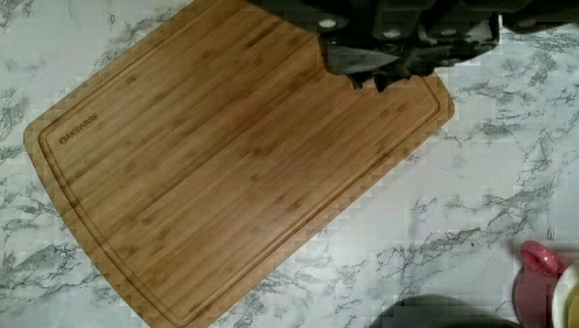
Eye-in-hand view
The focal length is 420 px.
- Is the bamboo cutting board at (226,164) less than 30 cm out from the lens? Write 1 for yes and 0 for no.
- 0
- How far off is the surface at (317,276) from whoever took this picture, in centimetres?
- Roughly 45.2 cm
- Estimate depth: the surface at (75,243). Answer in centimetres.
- Roughly 44.5 cm
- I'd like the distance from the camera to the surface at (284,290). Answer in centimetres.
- Roughly 44.9 cm
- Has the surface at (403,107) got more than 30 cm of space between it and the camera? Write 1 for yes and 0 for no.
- 1
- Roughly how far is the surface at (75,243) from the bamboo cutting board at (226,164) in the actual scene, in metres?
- Roughly 0.177 m
